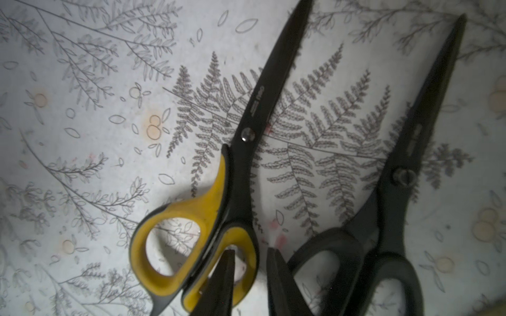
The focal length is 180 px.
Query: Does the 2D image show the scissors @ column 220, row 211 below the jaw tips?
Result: No.
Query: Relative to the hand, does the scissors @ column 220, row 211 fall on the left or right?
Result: My answer: left.
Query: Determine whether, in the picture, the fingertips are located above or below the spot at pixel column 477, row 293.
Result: The fingertips appear above the spot at pixel column 477, row 293 in the picture.
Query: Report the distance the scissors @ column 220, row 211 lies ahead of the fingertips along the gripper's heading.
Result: 0.8 centimeters or so.
